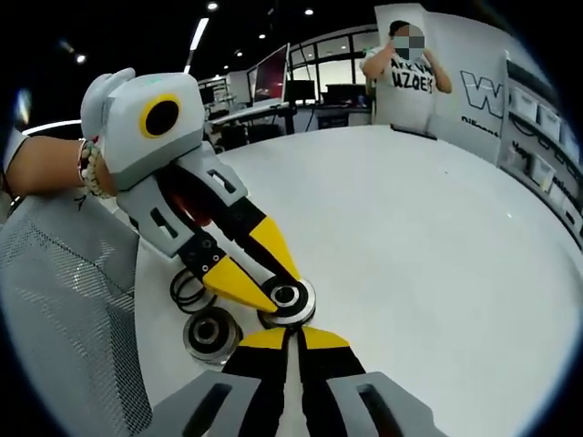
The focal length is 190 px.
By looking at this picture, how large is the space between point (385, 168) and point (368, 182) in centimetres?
8.4

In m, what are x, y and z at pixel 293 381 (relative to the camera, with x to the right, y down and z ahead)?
(0.000, 0.097, 0.096)

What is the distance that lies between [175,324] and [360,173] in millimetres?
335

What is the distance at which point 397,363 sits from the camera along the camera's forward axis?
9.5 cm

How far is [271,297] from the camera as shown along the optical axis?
0.412 ft

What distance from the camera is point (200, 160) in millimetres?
124

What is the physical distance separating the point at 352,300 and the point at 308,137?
523 millimetres

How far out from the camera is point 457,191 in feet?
0.85

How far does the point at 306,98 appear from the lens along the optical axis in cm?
220.0

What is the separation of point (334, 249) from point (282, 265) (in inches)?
2.95

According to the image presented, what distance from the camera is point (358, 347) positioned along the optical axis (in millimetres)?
110

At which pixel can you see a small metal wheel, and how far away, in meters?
(286, 298), 0.126 meters

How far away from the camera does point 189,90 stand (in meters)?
0.08

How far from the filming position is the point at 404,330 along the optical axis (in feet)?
0.37

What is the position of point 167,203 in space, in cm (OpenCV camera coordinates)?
(-8.1, -1.8, 10.4)

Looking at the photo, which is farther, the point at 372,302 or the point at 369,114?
the point at 369,114

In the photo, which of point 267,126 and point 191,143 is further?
point 267,126

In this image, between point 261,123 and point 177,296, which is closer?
point 177,296
